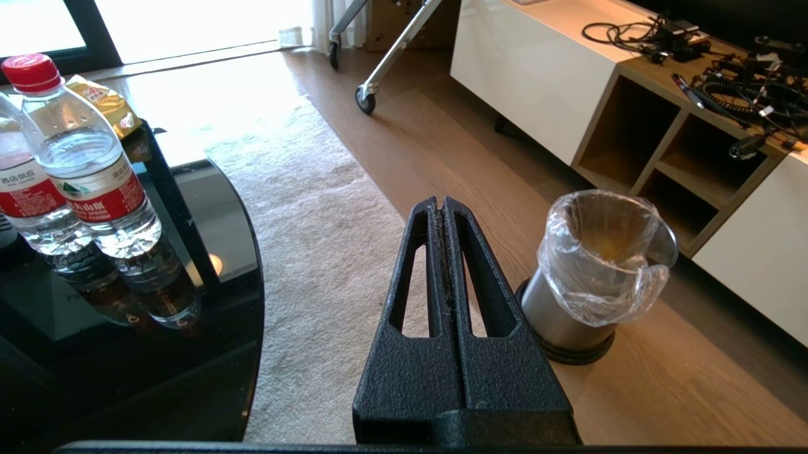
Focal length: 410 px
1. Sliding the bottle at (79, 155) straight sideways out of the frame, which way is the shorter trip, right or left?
left
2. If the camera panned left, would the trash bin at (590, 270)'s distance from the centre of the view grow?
yes
